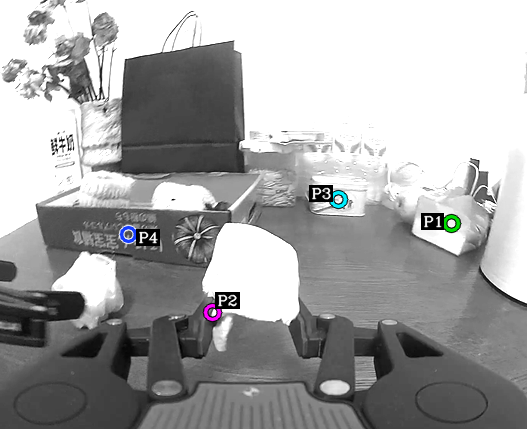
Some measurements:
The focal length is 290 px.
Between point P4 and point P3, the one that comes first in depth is point P4.
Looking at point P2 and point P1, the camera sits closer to point P2.
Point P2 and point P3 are 43 cm apart.
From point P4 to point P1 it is 45 cm.
